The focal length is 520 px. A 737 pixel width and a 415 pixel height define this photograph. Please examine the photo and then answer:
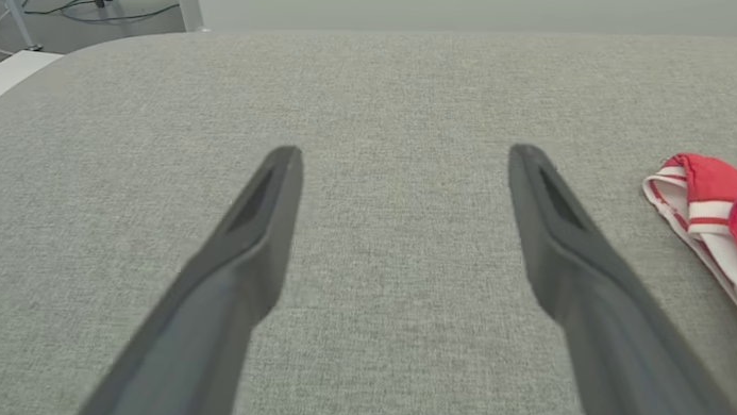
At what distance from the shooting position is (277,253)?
0.285ft

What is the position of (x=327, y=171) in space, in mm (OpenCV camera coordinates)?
(-23, -21, 292)

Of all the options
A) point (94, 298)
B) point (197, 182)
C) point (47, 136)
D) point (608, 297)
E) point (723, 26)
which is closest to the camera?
point (608, 297)

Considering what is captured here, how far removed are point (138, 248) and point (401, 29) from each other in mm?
526

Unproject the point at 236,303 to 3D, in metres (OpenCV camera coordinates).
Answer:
(-0.019, 0.013, 0.077)

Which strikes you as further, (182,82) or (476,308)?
(182,82)

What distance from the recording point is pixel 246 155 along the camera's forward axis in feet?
1.006

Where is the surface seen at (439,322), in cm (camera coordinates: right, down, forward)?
(3.0, 4.7, 22.4)

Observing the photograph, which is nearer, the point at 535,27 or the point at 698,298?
the point at 698,298

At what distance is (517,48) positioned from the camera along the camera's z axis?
40.3 cm

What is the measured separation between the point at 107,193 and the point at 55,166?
53 millimetres

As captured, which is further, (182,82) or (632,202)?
(182,82)

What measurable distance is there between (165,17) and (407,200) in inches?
54.94

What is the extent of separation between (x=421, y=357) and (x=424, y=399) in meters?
0.016

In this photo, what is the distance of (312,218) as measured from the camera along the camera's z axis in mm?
268

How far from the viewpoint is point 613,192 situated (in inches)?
10.56

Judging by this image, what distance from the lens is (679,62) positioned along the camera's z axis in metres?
0.375

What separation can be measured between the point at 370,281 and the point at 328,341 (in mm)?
32

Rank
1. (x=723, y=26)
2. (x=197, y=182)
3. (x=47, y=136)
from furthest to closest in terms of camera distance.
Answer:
(x=723, y=26)
(x=47, y=136)
(x=197, y=182)

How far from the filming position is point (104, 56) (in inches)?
17.32

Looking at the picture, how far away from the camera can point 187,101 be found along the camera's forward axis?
1.180ft

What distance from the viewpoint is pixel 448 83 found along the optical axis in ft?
1.166

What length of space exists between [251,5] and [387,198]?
0.539 m
